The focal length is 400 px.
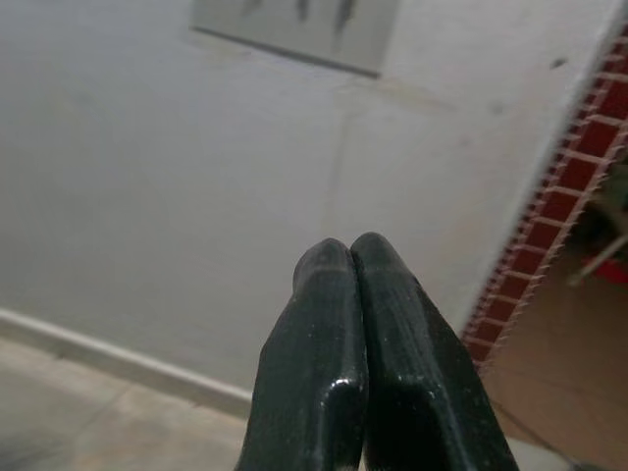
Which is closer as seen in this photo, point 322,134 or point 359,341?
point 359,341

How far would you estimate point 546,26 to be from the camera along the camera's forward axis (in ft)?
1.704

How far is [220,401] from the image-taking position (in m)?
0.937

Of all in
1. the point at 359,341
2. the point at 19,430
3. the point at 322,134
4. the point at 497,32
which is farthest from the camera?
the point at 19,430

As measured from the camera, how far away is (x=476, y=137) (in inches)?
23.42

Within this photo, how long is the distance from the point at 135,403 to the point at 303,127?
0.747m

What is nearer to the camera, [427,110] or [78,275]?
[427,110]

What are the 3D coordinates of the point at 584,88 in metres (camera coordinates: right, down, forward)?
(0.357, -0.182, 0.527)

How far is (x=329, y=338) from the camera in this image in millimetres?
60

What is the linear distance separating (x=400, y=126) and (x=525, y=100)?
174mm

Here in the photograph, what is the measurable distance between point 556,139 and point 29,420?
1122mm

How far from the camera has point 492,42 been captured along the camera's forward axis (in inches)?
21.13

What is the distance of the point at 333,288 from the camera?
7.0cm

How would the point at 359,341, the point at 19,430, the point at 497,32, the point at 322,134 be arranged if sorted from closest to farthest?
the point at 359,341
the point at 497,32
the point at 322,134
the point at 19,430

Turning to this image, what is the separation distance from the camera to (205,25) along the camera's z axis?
1.930 ft

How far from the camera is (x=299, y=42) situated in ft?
1.880

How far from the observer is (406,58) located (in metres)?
0.561

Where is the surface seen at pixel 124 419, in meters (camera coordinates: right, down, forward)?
(-0.423, 0.428, 0.879)

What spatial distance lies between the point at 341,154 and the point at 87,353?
30.92 inches

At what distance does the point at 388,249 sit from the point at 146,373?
3.315ft

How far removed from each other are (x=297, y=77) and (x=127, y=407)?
814 millimetres

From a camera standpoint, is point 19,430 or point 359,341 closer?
point 359,341

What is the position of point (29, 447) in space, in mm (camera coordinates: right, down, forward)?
(-574, 447, 803)
